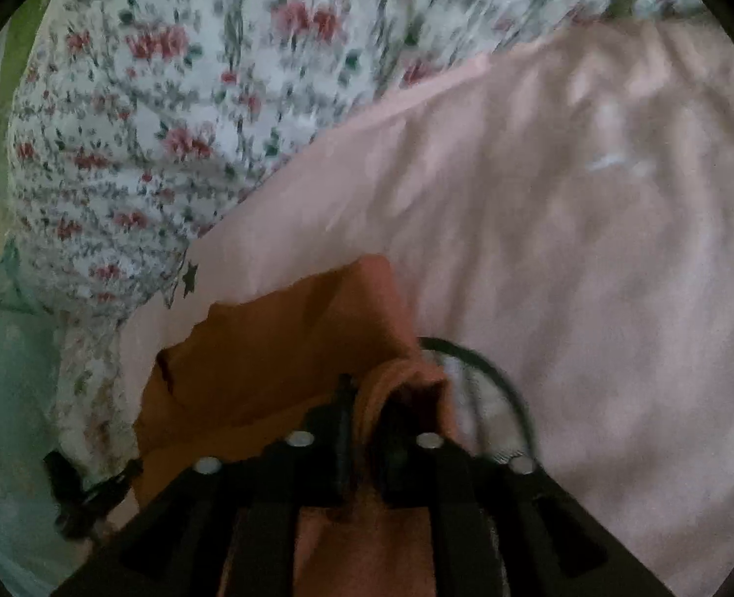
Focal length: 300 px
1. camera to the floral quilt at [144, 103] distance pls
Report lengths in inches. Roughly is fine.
6
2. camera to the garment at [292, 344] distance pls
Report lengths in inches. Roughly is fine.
7
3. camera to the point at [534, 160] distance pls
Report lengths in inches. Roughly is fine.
5
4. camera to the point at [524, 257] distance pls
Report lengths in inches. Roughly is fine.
4
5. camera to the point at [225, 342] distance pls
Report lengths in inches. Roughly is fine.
9
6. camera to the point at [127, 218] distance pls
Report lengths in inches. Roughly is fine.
10
